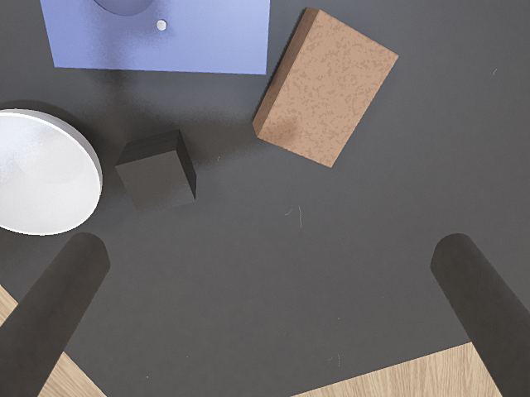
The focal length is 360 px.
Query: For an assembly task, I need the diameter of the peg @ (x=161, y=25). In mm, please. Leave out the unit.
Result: 5
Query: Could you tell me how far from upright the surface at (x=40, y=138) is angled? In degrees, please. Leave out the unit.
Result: 90
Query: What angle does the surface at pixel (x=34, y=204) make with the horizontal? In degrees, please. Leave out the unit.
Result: 59
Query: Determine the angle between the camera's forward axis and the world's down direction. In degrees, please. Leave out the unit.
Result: 32
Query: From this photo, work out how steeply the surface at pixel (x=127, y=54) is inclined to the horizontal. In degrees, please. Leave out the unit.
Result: 0
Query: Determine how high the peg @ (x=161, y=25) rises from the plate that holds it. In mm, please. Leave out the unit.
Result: 9
